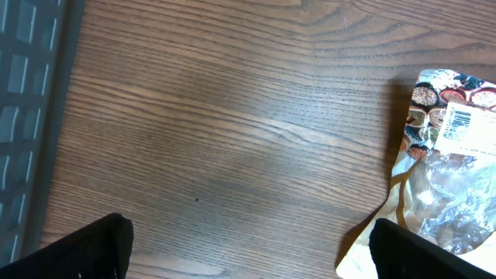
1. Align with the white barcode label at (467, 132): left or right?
right
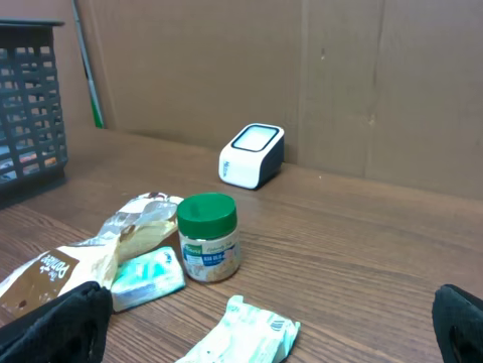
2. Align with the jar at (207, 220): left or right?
left
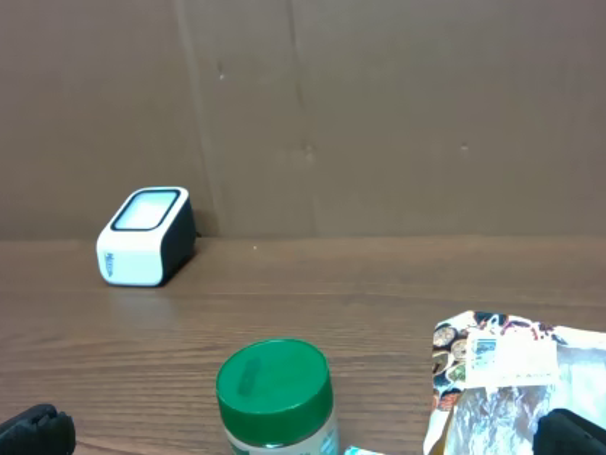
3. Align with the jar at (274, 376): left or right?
left
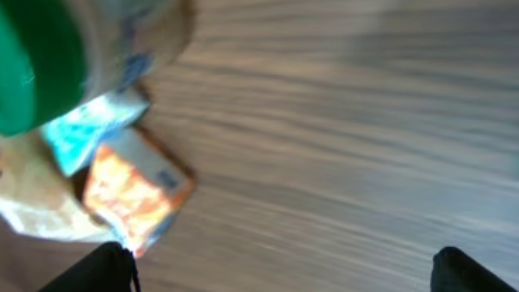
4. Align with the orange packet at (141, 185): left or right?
left
